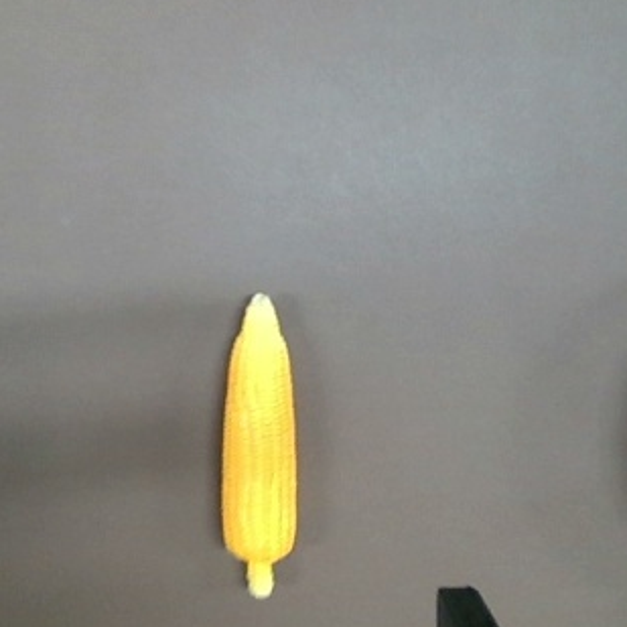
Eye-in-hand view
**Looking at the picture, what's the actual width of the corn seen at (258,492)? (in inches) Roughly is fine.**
I'd put it at 2in.

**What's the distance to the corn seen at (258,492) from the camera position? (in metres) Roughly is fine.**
0.52m.

